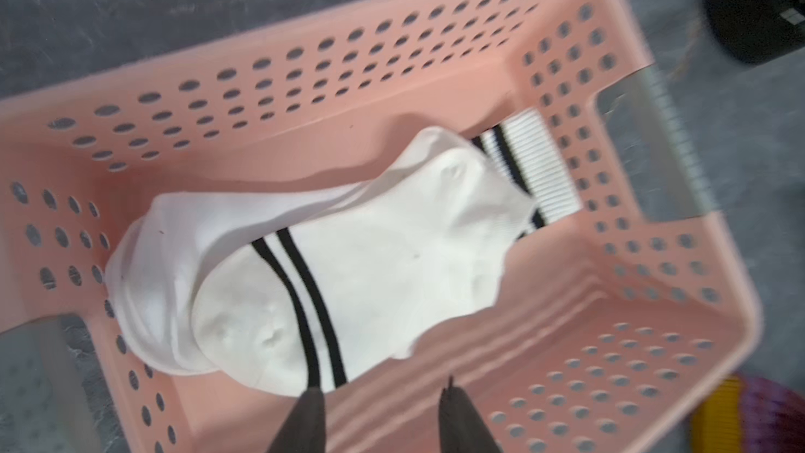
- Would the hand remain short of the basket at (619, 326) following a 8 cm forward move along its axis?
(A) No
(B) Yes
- (B) Yes
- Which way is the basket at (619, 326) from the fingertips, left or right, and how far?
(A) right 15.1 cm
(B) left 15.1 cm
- (A) right 15.1 cm
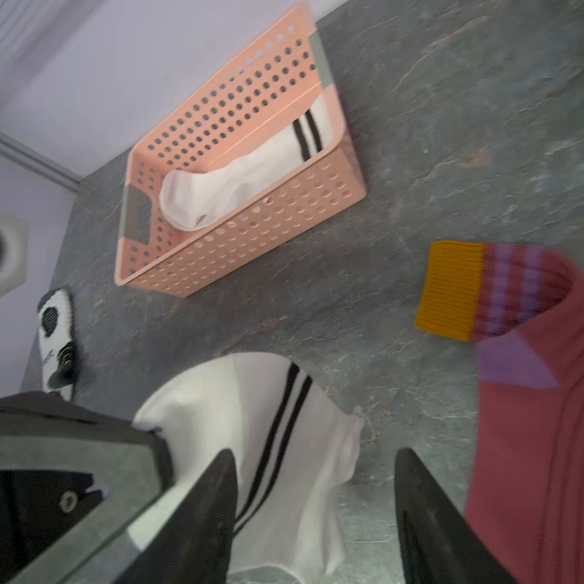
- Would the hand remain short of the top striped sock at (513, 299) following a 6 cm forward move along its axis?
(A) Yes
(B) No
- (A) Yes
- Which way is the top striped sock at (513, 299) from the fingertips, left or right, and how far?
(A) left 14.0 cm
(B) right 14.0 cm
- (B) right 14.0 cm
